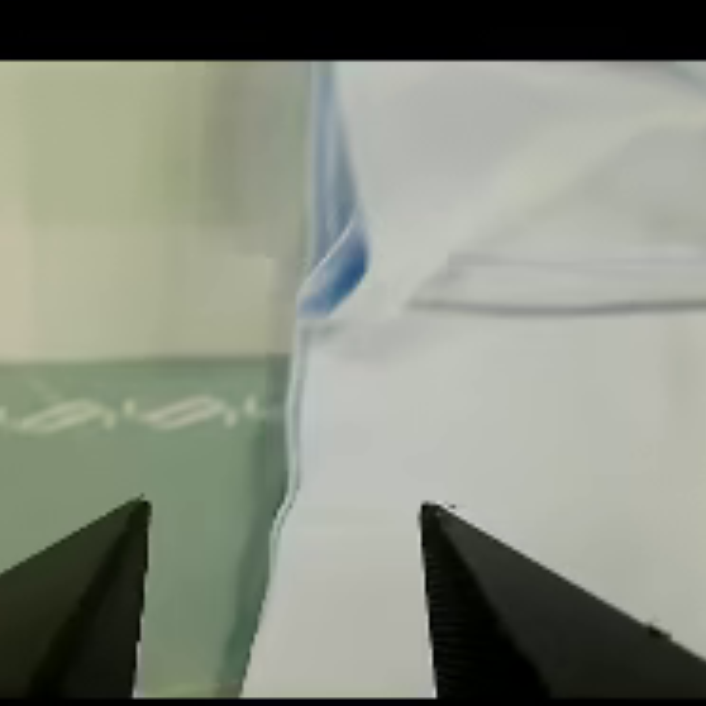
The depth of pixel x=203, y=119 is 22.7 centimeters.
By my estimate, pixel x=176, y=666 is 29.9 centimeters from the camera.
The depth of pixel x=620, y=544 is 35.6 centimeters.
Pixel x=673, y=377 appears at a camera distance of 32.6 centimeters.
Pixel x=559, y=104 lies at roughly 26.2 centimeters from the camera.
The range from the camera to pixel x=396, y=260 is 26.3 centimeters.
In camera coordinates, pixel x=187, y=605 has a depth of 28.9 centimeters.
